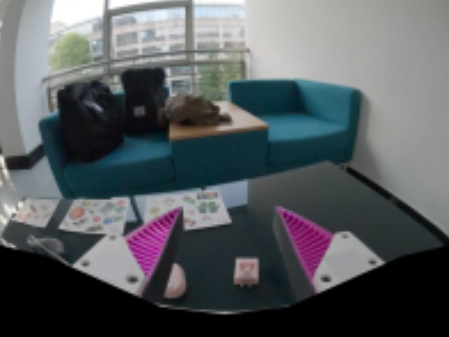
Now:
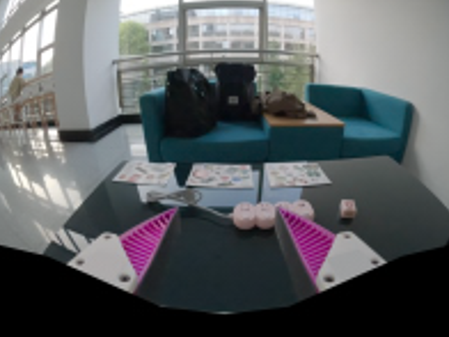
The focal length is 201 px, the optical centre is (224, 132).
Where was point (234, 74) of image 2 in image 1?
[140, 81]
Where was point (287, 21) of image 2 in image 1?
[215, 19]
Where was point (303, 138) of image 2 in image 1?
[214, 150]
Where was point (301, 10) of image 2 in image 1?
[230, 5]
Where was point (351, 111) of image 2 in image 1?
[284, 106]
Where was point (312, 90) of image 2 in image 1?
[235, 88]
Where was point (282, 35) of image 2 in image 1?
[210, 34]
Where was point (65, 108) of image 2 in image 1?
[5, 134]
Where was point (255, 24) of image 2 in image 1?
[181, 24]
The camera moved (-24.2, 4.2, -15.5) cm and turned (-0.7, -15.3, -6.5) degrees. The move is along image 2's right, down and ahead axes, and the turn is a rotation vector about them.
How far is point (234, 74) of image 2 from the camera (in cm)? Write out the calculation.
In image 1: (140, 81)
Lens distortion: too large to triangulate
Estimated depth ≈ 145.3 cm
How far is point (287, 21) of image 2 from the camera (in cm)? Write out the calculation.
In image 1: (215, 19)
Lens distortion: too large to triangulate
Estimated depth ≈ 278.0 cm
